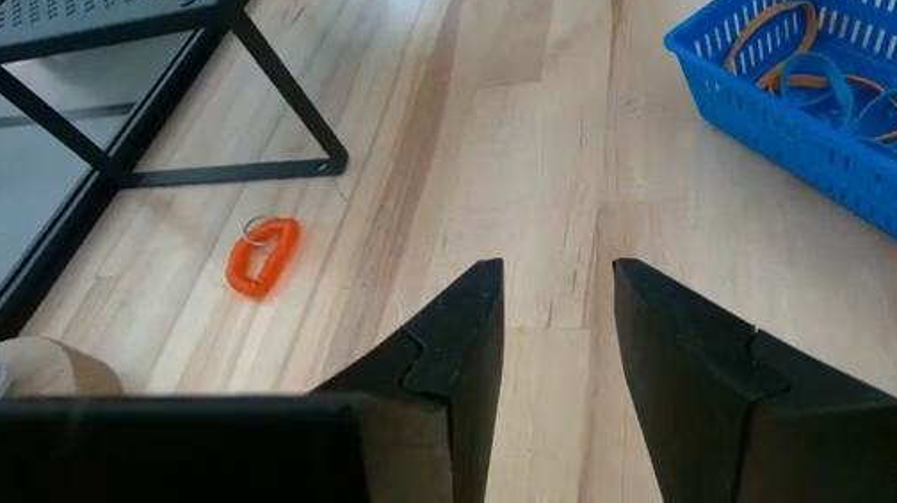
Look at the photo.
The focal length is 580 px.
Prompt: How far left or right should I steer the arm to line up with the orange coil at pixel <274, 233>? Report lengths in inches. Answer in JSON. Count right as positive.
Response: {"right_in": -6.4}

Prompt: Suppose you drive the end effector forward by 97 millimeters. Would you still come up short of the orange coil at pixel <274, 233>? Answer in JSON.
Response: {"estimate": true}

